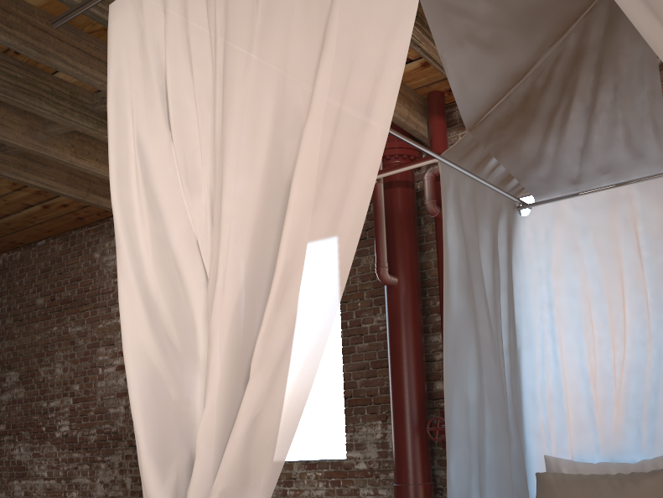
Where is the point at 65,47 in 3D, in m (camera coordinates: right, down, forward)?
(-1.50, -1.13, 4.50)

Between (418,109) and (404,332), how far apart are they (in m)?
1.55

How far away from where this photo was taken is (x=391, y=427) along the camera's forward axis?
491cm

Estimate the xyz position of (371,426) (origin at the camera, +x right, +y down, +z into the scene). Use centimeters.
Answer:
(30, 130, 534)

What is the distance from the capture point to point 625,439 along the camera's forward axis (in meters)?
2.95

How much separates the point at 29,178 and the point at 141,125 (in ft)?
16.2

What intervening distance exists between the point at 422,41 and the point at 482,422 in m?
2.25

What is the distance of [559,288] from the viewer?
332 centimetres

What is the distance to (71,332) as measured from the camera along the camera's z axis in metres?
7.88

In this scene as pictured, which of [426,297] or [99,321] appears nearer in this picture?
[426,297]

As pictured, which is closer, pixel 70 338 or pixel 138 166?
pixel 138 166

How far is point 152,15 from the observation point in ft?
5.49

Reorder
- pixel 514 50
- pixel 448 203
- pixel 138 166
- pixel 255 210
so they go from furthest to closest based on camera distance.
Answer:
pixel 448 203 → pixel 514 50 → pixel 138 166 → pixel 255 210

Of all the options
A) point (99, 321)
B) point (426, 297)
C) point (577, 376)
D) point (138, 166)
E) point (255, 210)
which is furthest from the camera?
point (99, 321)

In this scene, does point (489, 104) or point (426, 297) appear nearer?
point (489, 104)

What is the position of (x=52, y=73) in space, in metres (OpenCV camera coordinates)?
(-1.78, -1.11, 5.08)

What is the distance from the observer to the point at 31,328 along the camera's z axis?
27.5 feet

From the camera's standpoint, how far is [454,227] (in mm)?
2922

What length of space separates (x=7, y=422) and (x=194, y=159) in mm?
7852

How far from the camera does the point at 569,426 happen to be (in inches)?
125

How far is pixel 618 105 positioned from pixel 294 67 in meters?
1.95

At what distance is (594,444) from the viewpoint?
3.05 m

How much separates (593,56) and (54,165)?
4.81m
